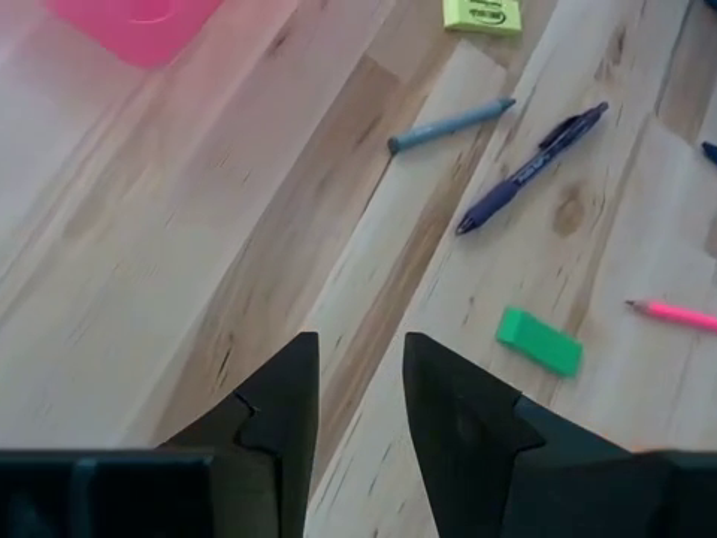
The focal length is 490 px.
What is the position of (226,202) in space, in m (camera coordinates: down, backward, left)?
(-0.032, -0.233, 0.065)

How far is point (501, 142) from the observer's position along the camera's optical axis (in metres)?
0.294

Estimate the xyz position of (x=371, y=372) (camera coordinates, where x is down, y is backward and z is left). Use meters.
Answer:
(0.052, -0.242, -0.006)

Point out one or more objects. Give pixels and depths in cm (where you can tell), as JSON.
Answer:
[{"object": "grey crayon", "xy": [451, 126], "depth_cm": 28.1}, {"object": "green eraser", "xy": [541, 342], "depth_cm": 27.3}, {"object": "yellow eraser", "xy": [483, 15]}, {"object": "purple pen", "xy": [529, 171], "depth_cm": 28.6}]

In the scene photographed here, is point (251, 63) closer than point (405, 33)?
Yes

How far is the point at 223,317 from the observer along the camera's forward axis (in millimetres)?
223

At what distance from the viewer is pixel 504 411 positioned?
7.1cm

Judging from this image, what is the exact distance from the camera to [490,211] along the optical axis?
0.902 ft

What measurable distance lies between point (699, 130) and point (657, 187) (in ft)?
0.210

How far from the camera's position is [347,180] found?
0.842 ft

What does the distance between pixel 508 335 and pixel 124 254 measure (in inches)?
7.87

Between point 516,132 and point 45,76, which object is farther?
point 516,132

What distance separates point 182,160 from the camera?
230 mm

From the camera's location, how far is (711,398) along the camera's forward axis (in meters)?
0.312

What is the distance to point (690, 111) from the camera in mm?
353

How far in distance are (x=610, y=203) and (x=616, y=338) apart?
3.30 inches

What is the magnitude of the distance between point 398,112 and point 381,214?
61mm

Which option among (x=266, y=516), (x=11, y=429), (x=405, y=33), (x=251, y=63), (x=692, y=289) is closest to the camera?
(x=266, y=516)
